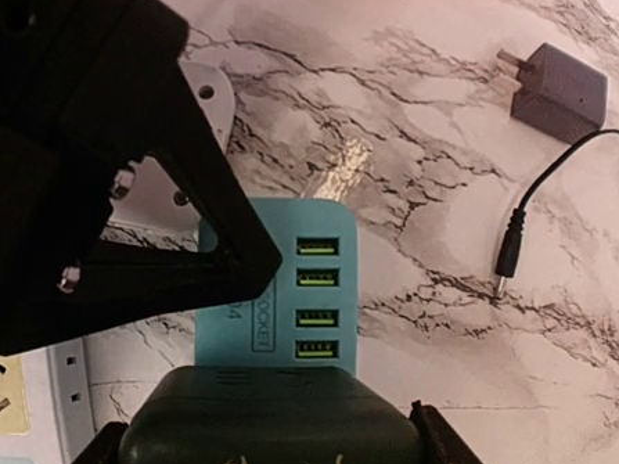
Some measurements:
depth gap pixel x=326, y=11 vs pixel x=284, y=353 = 0.055 m
depth gap pixel x=609, y=316 vs pixel x=315, y=234 = 0.041 m
depth gap pixel x=373, y=355 vs pixel x=168, y=439 = 0.099 m
pixel x=533, y=176 camera range = 0.190 m
